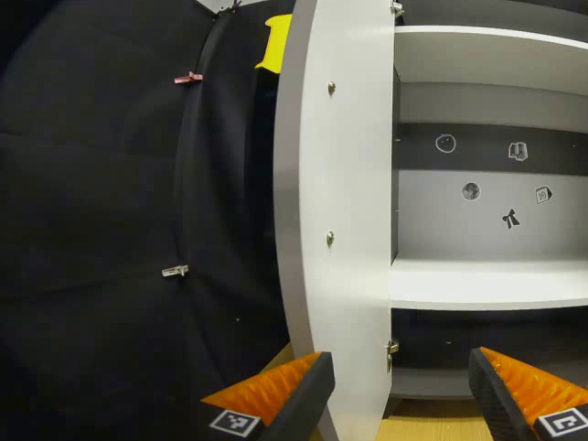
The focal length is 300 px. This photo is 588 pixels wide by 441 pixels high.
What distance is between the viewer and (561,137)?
417 mm

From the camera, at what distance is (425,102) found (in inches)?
21.64

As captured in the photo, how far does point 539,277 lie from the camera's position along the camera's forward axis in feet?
1.148

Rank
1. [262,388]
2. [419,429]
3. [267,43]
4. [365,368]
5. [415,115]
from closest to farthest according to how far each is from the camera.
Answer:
[262,388] < [365,368] < [419,429] < [415,115] < [267,43]

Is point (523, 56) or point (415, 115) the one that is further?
point (415, 115)

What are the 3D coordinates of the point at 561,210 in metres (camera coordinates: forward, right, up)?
(0.442, 0.577, 0.024)

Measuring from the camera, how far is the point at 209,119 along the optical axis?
95.0 centimetres

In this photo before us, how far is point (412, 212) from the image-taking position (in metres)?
0.599

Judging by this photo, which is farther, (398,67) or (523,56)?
(398,67)

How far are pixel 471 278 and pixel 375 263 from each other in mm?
239

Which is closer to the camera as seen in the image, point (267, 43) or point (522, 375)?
point (522, 375)

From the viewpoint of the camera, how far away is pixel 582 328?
14.45 inches

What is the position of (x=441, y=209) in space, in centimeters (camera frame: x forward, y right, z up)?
(57.0, 31.4, 2.6)

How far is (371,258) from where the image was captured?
0.273 metres

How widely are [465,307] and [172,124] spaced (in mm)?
988

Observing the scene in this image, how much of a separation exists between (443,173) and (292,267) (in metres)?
0.538

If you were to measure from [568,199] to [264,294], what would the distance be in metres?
0.972

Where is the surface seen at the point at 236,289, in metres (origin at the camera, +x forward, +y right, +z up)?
(1.025, -0.221, -0.273)

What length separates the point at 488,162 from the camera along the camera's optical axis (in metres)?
0.508

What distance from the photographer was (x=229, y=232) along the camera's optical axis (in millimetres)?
999

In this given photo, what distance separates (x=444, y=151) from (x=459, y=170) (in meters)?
0.058

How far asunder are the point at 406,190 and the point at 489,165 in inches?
7.79

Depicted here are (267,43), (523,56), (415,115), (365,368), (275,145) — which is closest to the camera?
(275,145)
